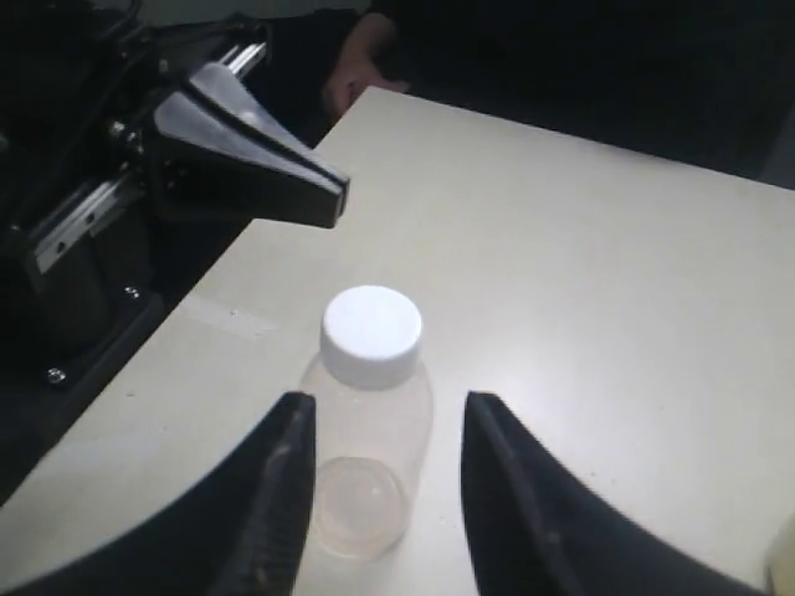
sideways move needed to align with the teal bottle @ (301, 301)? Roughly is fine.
teal bottle not visible
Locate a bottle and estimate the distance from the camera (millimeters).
(367, 424), 239 mm
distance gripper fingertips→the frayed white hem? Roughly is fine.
no frayed white hem visible
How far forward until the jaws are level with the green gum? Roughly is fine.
not visible
